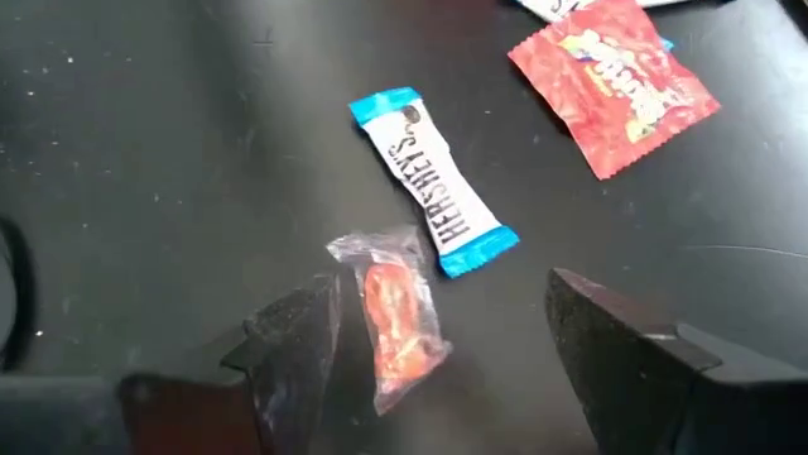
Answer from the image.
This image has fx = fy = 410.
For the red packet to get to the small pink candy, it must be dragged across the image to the left.
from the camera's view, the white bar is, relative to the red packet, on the left.
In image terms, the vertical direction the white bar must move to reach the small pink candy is down.
